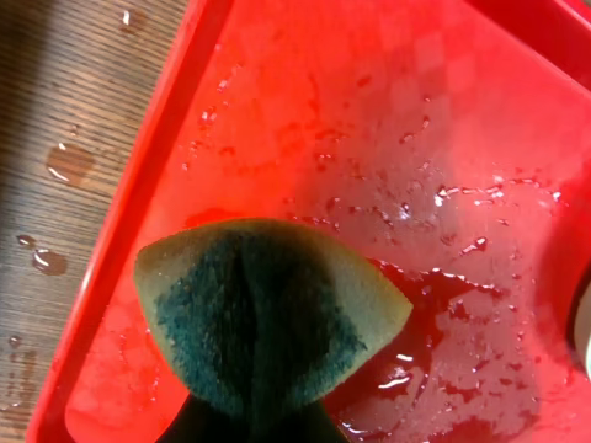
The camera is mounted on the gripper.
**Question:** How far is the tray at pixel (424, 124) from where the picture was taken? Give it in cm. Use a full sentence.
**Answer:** The camera is separated from the tray at pixel (424, 124) by 16.8 cm.

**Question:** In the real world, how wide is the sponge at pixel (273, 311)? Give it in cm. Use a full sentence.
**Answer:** For the sponge at pixel (273, 311), the width is 4.6 cm.

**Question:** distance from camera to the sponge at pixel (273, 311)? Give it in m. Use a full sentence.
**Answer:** Relative to the camera, the sponge at pixel (273, 311) sits at a depth of 0.076 m.

